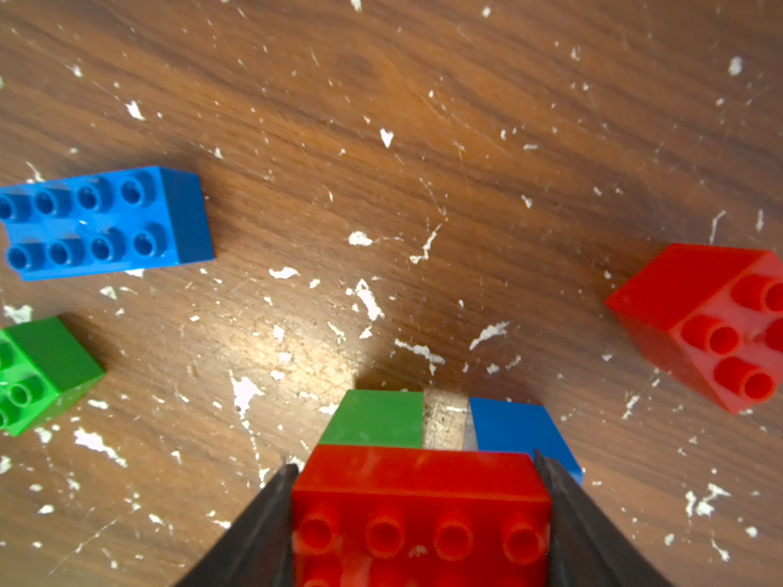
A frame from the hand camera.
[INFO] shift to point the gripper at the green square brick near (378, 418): 1.1 cm left, 0.2 cm up
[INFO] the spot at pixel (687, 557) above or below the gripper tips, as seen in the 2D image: Below
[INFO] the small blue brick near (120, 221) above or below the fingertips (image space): Above
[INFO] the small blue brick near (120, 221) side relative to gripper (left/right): Left
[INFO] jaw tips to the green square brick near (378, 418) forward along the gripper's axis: 2.1 cm
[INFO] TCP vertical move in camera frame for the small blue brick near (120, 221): Up
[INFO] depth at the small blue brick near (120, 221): 11.4 cm
